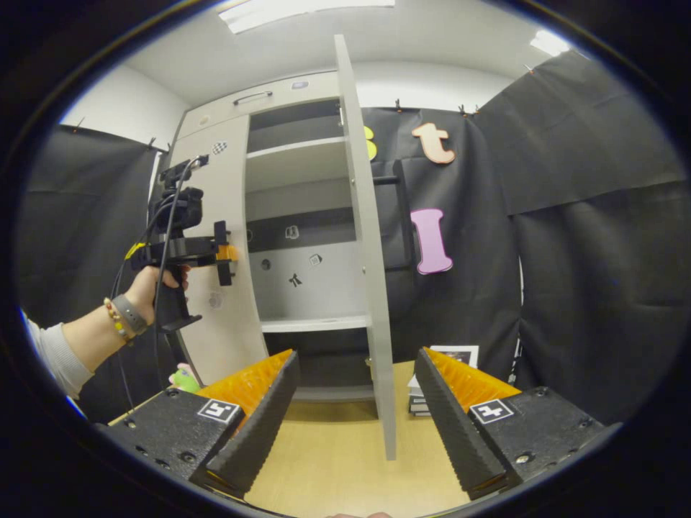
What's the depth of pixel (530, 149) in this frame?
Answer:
24.1 inches
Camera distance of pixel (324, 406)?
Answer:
21.7 inches
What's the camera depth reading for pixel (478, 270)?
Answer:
35.3 inches
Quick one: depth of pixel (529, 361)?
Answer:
30.6 inches
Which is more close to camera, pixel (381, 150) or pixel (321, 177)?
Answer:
pixel (321, 177)
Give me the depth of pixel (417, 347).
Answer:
36.3 inches
